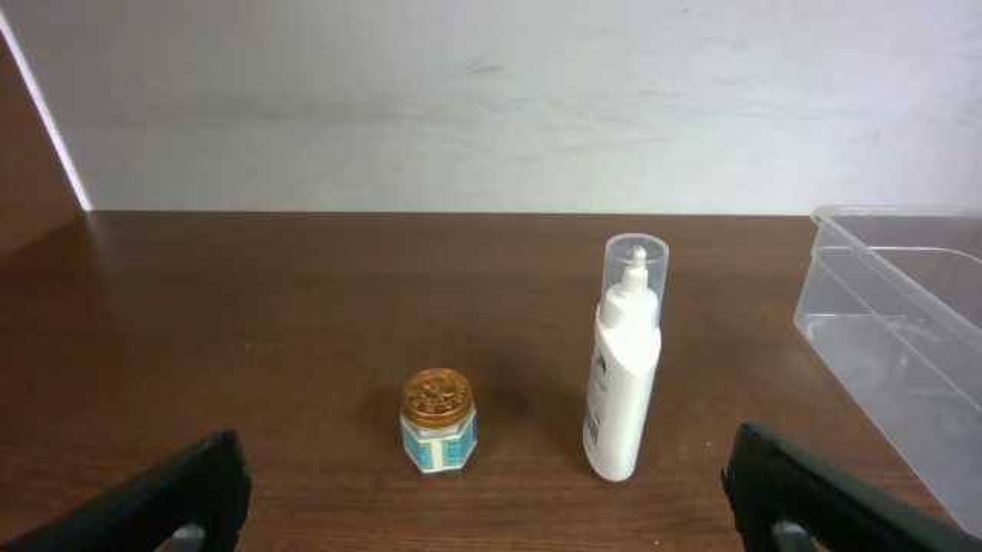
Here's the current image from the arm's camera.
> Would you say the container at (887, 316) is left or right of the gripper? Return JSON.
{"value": "right"}
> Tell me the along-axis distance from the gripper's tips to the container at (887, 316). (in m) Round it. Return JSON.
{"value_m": 0.20}
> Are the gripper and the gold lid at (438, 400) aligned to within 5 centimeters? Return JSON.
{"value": false}
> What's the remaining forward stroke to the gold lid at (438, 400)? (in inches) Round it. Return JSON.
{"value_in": 6}
